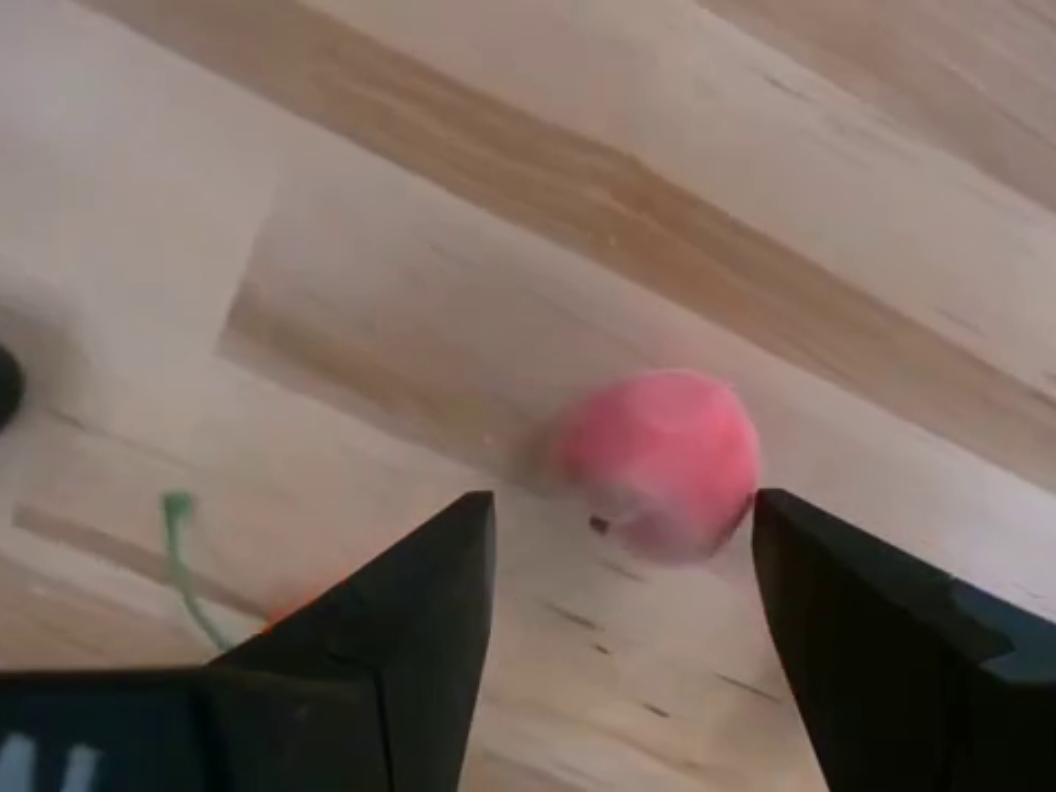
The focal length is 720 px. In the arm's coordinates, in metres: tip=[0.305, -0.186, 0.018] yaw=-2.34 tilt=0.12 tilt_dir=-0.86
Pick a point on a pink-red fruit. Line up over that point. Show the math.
Pink-red fruit: pixel (661, 460)
Spot straight below the gripper: (626, 485)
Error right in the image ≈ 0.006 m
Error up in the image ≈ 0.004 m
Image right, in the arm's axes = (cos(yaw), sin(yaw)) = (cos(-2.34), sin(-2.34)) = (-0.696, -0.718)
Image up, in the arm's axes = (-sin(yaw), cos(yaw)) = (0.718, -0.696)
Move = error right · image right + error up · image up = 0.006 · (-0.696, -0.718) + 0.004 · (0.718, -0.696) = (-0.001, -0.007) m
Target = tip + move = (0.305, -0.186) + (-0.001, -0.007) = (0.304, -0.193) m
Length of the move = √((-0.001)² + (-0.007)²) = 0.007 m
Lined up before the move (within 0.02 m)? 0.007 < 0.02, so yes
